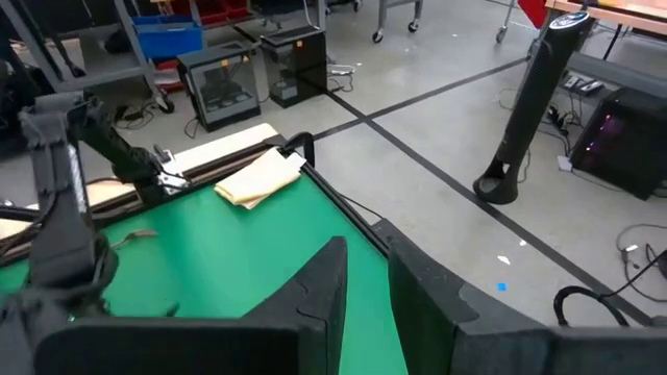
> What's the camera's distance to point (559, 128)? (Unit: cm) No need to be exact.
261 cm.
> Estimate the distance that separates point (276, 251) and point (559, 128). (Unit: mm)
2731 mm.
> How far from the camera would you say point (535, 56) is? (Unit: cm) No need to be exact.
155 cm.
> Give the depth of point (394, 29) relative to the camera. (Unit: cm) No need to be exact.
430 cm.
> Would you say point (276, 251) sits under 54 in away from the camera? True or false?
True.
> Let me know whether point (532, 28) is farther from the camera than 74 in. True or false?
True.
